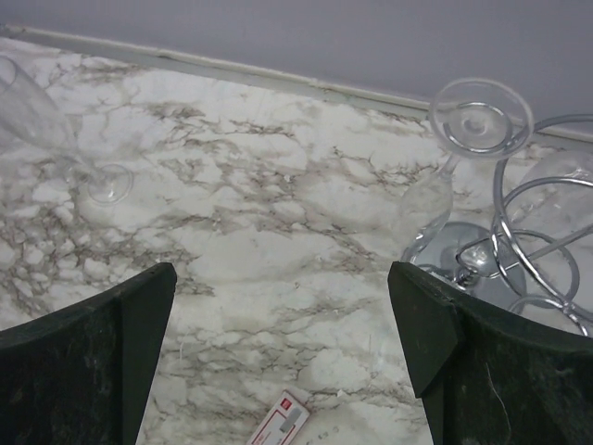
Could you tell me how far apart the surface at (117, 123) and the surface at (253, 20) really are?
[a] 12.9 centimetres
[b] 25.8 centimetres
[b] 25.8 centimetres
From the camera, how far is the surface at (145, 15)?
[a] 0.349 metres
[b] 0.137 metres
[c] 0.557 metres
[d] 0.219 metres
[c] 0.557 metres
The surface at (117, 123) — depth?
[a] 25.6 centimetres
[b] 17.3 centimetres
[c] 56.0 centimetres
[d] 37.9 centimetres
[c] 56.0 centimetres
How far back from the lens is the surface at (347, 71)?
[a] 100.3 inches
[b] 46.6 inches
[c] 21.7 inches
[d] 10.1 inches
[c] 21.7 inches
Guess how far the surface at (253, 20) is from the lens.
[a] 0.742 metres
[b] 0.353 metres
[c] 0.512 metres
[c] 0.512 metres
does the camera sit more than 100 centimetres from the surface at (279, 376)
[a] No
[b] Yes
[a] No
